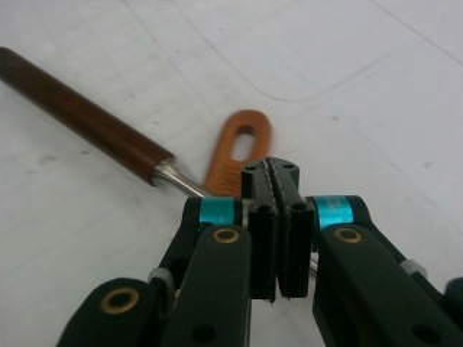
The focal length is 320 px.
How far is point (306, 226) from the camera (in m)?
0.075
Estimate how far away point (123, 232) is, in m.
0.141
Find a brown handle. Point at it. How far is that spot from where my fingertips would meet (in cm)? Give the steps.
Where the fingertips would meet: pixel (259, 191), depth ≈ 11.2 cm
Brown handle: pixel (122, 142), depth ≈ 14.4 cm
Forward = object depth - fingertip depth = 14.4 - 11.2 = 3.2 cm
Right of the fingertips ≈ -6.0 cm
Down from the fingertips ≈ -2.0 cm
Distance = √(forward² + right² + down²) = √(3.2² + (-6.0)² + (-2.0)²) = 7.1 cm
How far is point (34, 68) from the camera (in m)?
0.169
